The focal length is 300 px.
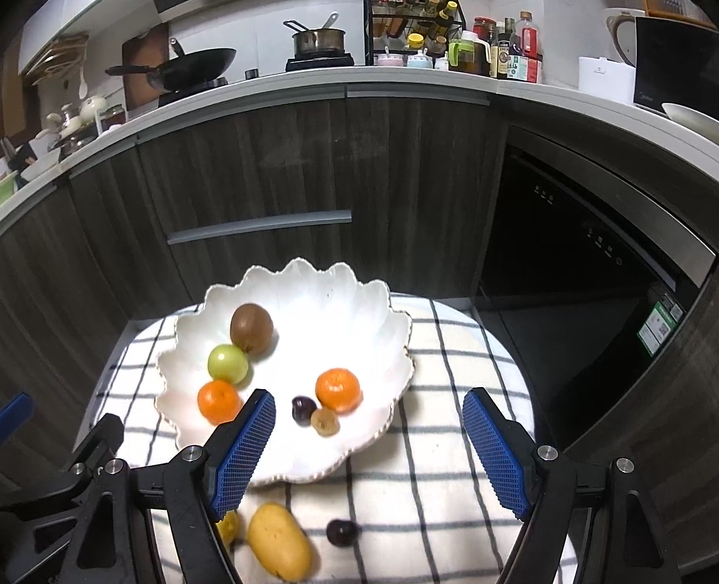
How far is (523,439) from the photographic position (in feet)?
0.241

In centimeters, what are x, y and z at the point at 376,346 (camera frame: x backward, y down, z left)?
(-33.4, 6.1, -1.9)

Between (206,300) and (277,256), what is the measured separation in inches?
20.68

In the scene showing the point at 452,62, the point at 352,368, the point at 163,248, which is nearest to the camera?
the point at 352,368

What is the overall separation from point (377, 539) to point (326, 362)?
8.18 inches

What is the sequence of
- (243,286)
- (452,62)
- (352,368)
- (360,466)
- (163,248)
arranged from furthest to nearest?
(163,248), (452,62), (243,286), (352,368), (360,466)

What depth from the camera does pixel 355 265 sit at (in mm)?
907

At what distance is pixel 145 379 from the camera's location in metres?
0.331

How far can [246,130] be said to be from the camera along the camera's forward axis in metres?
0.626

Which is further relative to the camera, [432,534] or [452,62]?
[452,62]

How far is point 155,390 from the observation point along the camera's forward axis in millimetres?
318

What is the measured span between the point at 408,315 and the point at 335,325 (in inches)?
4.53

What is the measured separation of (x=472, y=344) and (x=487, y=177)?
0.569 m

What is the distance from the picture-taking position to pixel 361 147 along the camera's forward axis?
2.228 ft

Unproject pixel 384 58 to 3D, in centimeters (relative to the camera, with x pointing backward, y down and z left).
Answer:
(-73.0, -74.2, -6.9)

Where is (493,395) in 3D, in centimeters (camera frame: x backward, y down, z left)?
(-30.1, 11.6, -15.2)

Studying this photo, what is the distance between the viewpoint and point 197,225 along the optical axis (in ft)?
2.554

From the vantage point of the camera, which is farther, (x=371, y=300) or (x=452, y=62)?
(x=452, y=62)

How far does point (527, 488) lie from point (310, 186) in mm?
778

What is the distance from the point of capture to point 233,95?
545mm

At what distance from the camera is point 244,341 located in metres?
0.324

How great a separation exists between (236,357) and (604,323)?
0.542 metres
